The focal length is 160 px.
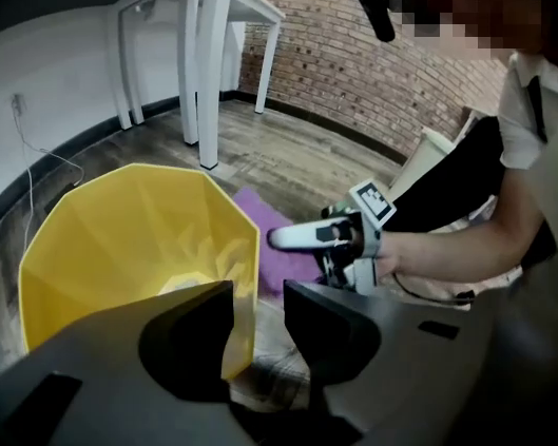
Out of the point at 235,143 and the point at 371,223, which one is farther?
the point at 235,143

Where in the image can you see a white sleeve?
(525,98)

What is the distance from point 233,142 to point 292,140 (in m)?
0.374

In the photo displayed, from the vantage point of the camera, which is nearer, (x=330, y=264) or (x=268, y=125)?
(x=330, y=264)

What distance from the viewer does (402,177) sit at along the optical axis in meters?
0.753

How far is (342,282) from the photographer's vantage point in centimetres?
21.3

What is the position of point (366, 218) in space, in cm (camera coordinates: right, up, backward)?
(11.3, 0.4, -19.6)

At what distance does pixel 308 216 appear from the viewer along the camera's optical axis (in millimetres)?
557

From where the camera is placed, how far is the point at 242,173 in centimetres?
60.5

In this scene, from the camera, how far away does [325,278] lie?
231mm

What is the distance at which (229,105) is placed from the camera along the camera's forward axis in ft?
3.559

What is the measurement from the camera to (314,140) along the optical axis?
985 millimetres

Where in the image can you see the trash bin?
(138, 170)

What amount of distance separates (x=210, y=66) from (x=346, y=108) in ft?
3.803

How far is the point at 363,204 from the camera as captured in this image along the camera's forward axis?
202mm

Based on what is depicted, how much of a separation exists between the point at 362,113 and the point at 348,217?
1.316 meters

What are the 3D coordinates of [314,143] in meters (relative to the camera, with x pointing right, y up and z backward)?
(0.241, 0.505, -0.949)

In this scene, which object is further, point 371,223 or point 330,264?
point 330,264

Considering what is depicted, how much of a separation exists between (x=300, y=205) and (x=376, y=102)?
3.709ft
